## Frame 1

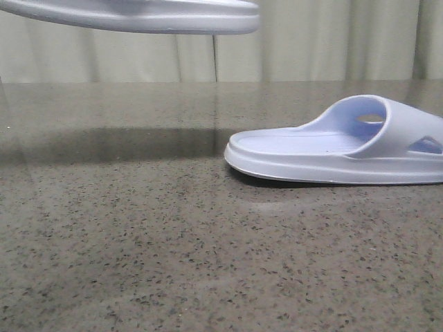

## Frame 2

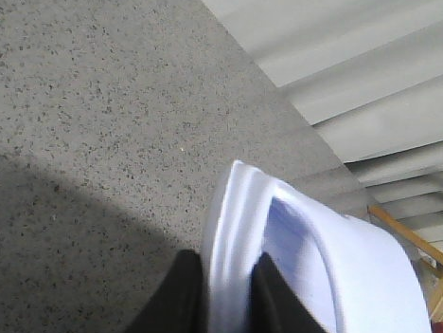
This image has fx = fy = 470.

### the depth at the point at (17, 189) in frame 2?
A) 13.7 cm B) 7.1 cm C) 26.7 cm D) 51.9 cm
C

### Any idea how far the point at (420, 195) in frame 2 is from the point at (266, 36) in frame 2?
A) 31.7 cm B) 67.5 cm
B

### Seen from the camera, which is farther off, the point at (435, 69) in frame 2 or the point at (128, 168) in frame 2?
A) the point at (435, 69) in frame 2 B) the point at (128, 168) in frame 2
A

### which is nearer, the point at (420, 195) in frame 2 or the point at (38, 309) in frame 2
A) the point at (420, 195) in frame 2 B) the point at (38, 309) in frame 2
B

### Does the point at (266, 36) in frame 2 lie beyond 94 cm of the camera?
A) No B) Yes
A

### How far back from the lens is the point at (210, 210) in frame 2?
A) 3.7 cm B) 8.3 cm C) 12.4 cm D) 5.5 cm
C

